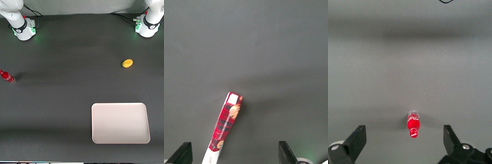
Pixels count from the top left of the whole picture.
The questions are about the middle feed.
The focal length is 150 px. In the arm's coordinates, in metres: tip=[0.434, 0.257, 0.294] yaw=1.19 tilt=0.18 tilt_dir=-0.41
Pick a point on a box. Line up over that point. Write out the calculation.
Box: at (221, 131)
Where the gripper would land: (241, 74)
Gap right in the image ≈ -0.060 m
Gap up in the image ≈ -0.162 m
Image right, in the arm's axes = (cos(yaw), sin(yaw)) = (cos(1.19), sin(1.19)) = (0.372, 0.928)
Image up, in the arm's axes = (-sin(yaw), cos(yaw)) = (-0.928, 0.372)
Move = gap right * image right + gap up * image up = -0.060 * (0.372, 0.928) + (-0.162) * (-0.928, 0.372) = (0.128, -0.116) m
New position = tip + move = (0.434, 0.257) + (0.128, -0.116) = (0.562, 0.141) m
Distance to move = sqrt(0.128^2 + (-0.116)^2) = 0.173 m
Lined up already (within 0.02 m)? 0.173 >= 0.02, so no
